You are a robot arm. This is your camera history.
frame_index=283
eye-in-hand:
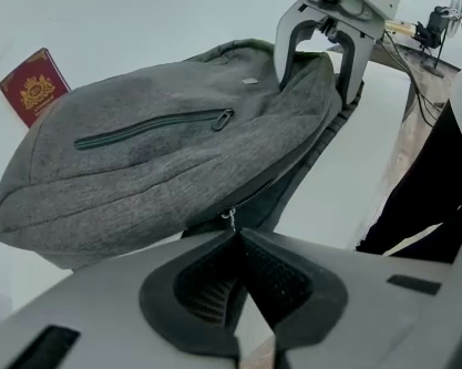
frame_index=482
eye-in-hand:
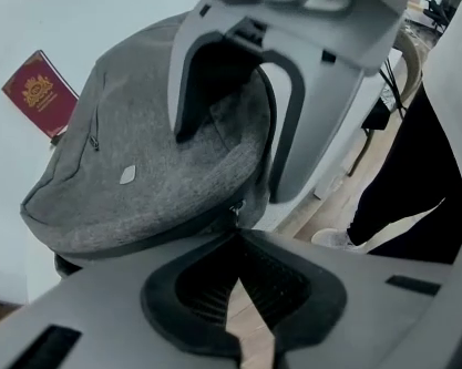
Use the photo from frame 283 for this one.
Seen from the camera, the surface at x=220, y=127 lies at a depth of 16.1 centimeters.
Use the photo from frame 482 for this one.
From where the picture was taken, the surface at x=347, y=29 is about 4.8 centimeters away.
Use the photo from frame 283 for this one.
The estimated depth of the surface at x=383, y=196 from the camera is 13.2 centimeters.
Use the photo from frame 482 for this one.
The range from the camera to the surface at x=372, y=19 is 3.9 centimeters.
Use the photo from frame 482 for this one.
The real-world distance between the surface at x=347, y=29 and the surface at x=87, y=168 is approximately 29.3 centimeters.
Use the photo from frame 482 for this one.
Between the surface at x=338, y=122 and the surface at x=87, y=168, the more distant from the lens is the surface at x=87, y=168.
